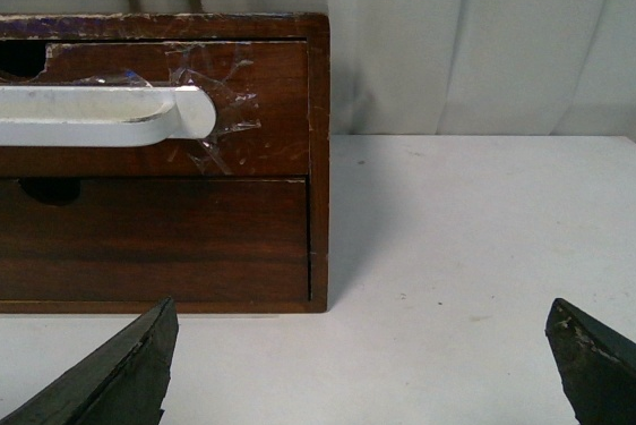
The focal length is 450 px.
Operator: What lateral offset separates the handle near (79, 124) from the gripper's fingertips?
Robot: Left: 12.7 cm
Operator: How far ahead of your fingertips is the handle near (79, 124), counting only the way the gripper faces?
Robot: 13.9 cm
